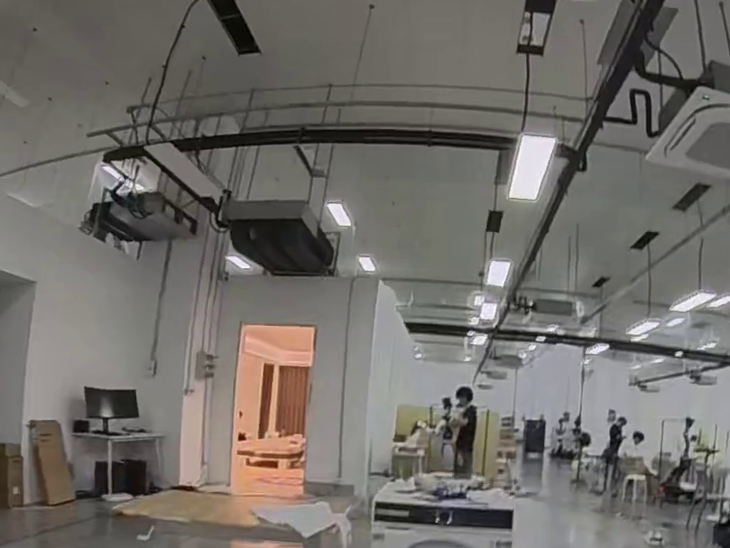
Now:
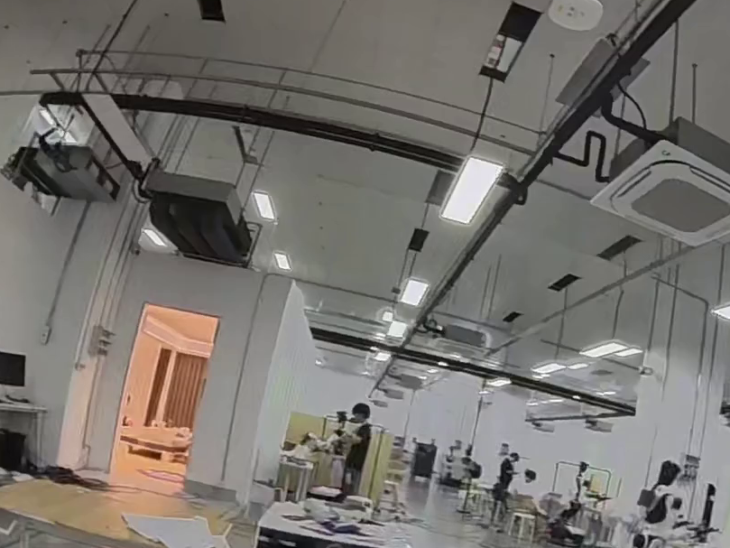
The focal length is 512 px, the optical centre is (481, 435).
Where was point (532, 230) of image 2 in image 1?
[602, 194]
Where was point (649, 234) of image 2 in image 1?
[713, 179]
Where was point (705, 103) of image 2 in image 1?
out of view
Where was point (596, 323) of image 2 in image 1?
[682, 276]
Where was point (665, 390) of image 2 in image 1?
out of view
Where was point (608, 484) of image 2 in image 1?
[716, 437]
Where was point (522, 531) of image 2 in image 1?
[636, 493]
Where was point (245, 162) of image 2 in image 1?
[313, 177]
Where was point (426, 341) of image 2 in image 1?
[520, 319]
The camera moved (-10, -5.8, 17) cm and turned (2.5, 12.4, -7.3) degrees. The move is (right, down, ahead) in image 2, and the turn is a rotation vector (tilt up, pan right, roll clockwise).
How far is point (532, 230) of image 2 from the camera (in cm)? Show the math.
Match in image 1: (602, 194)
Lens distortion: too large to triangulate
Depth by eye ≈ 834.8 cm
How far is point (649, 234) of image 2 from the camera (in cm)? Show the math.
Match in image 1: (713, 179)
Lens distortion: too large to triangulate
Depth by eye ≈ 754.2 cm
